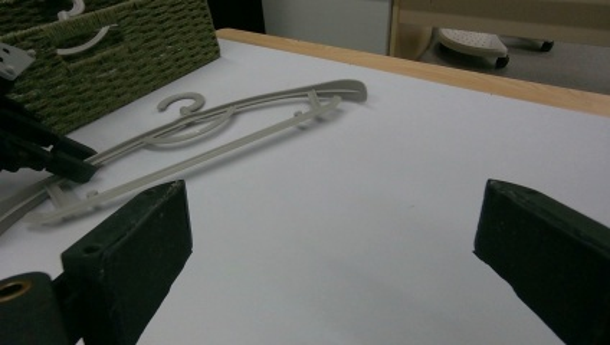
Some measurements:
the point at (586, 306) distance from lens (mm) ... 64
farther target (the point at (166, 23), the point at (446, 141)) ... point at (166, 23)
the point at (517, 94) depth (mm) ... 399
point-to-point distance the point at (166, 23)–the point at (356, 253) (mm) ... 431
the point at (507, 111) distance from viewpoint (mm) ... 352
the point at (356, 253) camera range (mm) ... 237
